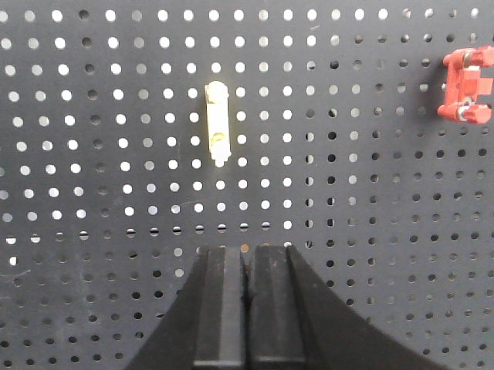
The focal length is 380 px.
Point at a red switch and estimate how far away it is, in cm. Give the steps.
Location: (465, 84)
Opposite edges: (464, 121), (468, 49)
Apparent span = sqrt((468 - 464)**2 + (121 - 49)**2) = 72 px
Real span ~ 4.5 cm
Depth = focal length * real span / apparent span = 380 * 4.5 / 72 = 23.8 cm
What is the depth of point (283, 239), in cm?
28.2
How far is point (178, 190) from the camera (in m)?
0.268
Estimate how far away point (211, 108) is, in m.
0.241
